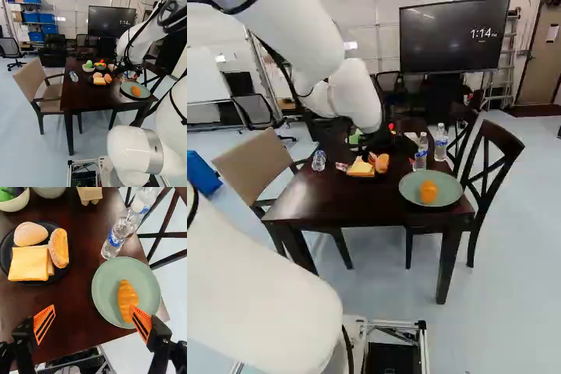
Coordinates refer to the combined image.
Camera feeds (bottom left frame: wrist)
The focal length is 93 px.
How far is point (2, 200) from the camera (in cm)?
30.4
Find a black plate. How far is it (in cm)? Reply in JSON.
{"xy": [4, 249], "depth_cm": 32.0}
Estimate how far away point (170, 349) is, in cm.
9.6
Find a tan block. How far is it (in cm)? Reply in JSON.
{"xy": [90, 193], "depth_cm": 36.9}
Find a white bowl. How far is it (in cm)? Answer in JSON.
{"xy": [12, 205], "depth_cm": 32.4}
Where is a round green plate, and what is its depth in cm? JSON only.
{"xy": [111, 278], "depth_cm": 34.6}
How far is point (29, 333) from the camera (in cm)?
10.8
